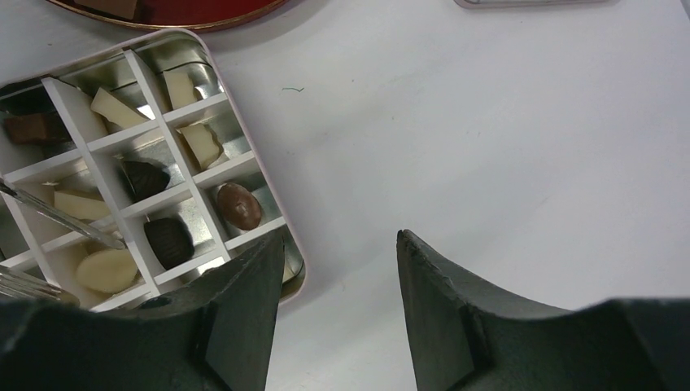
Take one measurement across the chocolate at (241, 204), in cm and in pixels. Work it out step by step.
Physical span ≈ 2.2 cm
Endpoints: (227, 219), (251, 195)
Span in pixels = √((251 - 227)² + (219 - 195)²) = 34 px
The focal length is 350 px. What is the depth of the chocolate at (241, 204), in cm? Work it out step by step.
Distance = focal length × physical span / span in pixels = 350 × 2.2 / 34 = 22.6 cm
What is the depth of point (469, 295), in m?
0.078
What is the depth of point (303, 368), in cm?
27.1
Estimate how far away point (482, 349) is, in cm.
5.9
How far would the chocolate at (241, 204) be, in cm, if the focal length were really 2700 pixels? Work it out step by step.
Distance = focal length × physical span / span in pixels = 2700 × 2.2 / 34 = 174.7 cm
